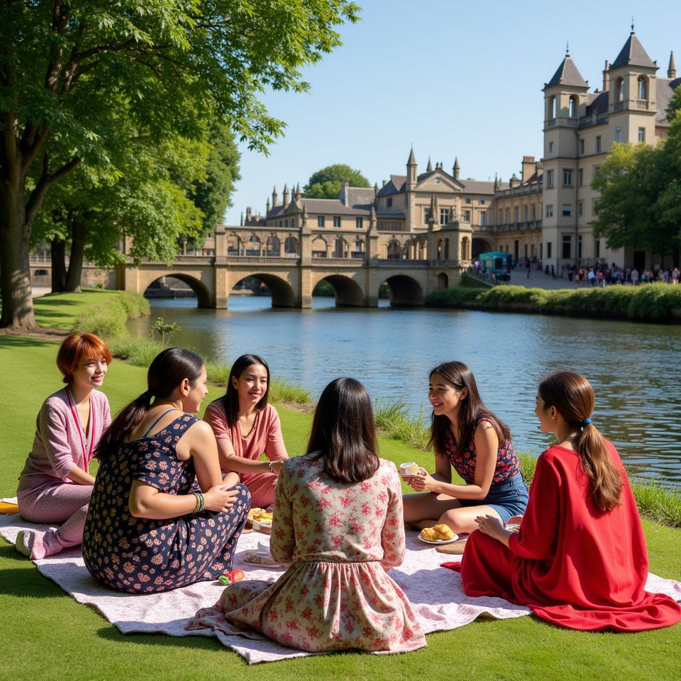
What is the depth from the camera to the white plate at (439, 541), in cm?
573.8
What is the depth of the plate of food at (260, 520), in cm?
615.6
